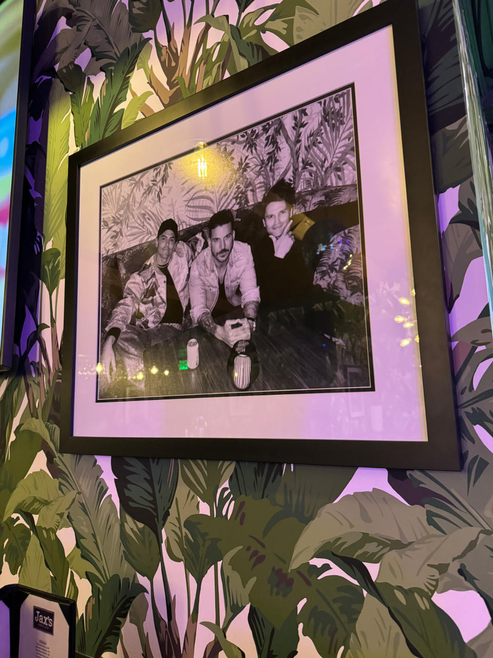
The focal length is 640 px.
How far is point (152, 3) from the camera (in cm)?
134.5
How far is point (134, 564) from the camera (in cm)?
119.8
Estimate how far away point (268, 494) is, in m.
1.04
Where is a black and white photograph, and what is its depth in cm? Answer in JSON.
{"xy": [239, 263], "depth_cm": 111.5}
